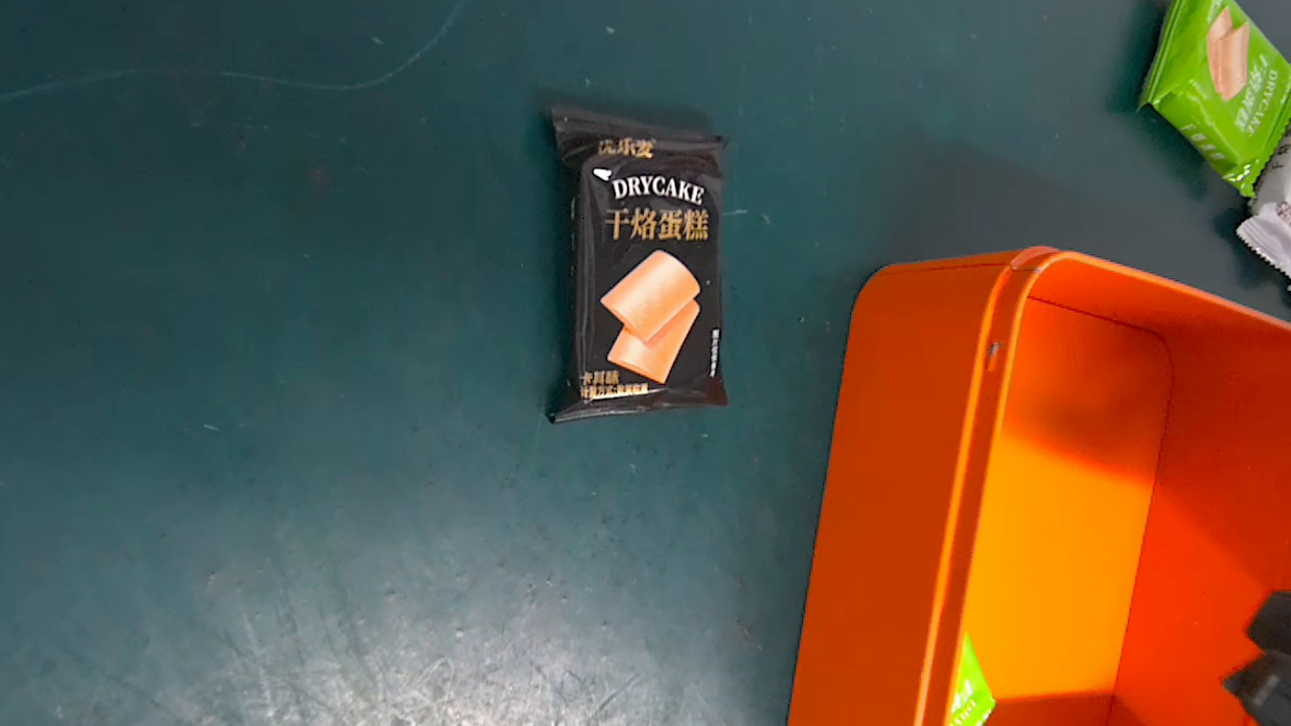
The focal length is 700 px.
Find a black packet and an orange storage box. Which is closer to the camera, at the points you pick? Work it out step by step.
Black packet: pixel (646, 172), depth ≈ 18.1 cm
Orange storage box: pixel (1085, 433), depth ≈ 28.4 cm
Depths: 18.1 < 28.4
Closer: black packet
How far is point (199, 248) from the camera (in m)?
0.157
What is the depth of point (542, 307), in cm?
19.0
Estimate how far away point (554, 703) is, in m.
0.206
